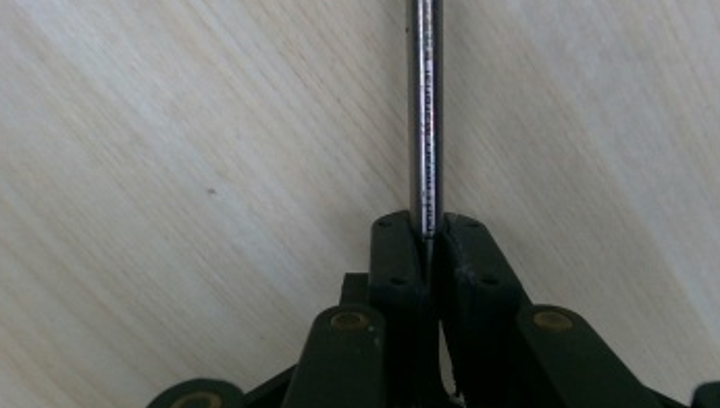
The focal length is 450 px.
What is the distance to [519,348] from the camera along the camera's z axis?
0.066 metres

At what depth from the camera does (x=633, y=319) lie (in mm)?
115

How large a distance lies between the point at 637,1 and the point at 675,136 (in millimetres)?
32

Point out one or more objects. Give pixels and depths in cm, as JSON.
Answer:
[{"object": "shaft", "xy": [423, 98], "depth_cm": 8.1}]

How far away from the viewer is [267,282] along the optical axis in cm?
11.3

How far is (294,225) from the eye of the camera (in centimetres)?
10.9

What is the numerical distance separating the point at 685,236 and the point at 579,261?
2.8 centimetres

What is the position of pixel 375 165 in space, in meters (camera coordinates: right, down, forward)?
(0.004, -0.009, 0.106)

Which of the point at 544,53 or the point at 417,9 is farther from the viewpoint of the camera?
the point at 544,53

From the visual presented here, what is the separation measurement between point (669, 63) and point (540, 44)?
3.1 centimetres

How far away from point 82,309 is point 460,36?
0.112 metres

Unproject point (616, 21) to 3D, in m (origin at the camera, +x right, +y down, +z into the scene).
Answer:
(0.057, -0.040, 0.098)

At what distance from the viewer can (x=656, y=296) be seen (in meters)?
0.113

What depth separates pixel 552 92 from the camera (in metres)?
0.102

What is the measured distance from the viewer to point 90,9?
9.8 cm

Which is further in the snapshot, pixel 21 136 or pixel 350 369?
pixel 21 136

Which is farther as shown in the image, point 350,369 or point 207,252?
point 207,252

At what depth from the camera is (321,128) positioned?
104 mm
